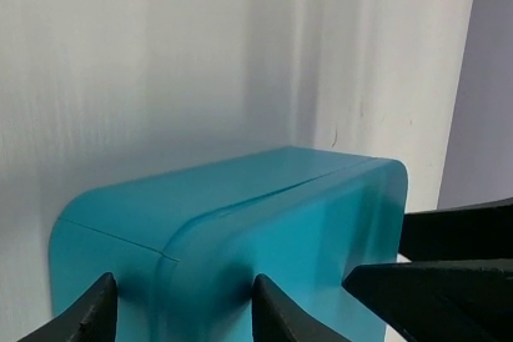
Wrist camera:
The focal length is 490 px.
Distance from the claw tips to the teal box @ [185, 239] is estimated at 18 millimeters.
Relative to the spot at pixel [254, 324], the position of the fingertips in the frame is higher.
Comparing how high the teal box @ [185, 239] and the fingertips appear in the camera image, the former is higher.
